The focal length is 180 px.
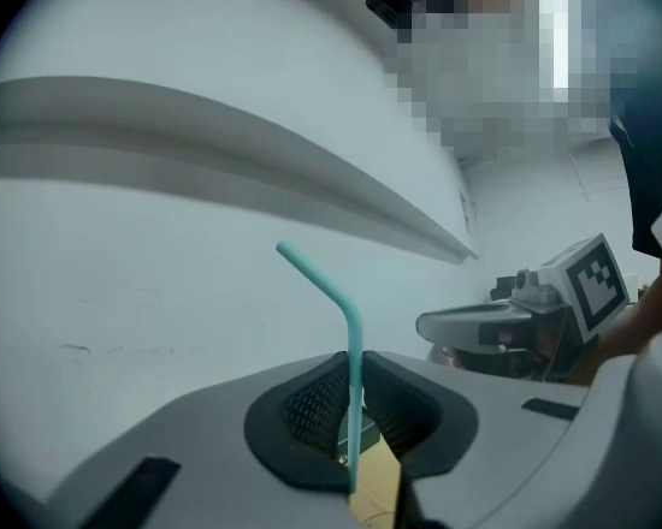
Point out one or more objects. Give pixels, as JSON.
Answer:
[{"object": "teal bendy straw", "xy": [352, 358]}]

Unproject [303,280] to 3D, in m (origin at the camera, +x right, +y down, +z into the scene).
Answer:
(-0.081, 0.048, 0.539)

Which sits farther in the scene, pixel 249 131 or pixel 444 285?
pixel 444 285

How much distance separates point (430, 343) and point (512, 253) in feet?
7.270

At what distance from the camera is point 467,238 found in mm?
1581

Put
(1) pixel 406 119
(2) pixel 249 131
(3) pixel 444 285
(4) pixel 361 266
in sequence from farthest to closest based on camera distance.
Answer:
(3) pixel 444 285 > (1) pixel 406 119 > (4) pixel 361 266 > (2) pixel 249 131

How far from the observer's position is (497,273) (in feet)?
6.661

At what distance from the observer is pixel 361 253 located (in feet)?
2.340

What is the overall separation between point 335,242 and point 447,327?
1.751ft

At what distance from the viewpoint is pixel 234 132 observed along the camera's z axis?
35.7 cm

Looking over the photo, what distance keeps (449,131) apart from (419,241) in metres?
1.975

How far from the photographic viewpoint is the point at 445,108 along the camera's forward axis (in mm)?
1447

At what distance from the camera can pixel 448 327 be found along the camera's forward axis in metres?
0.123

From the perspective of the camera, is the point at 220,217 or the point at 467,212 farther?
the point at 467,212

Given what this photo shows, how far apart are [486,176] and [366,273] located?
3033 millimetres

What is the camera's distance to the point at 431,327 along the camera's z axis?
0.137 m

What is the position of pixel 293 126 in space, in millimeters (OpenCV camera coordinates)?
(-98, -332, 379)

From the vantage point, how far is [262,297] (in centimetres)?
45.8
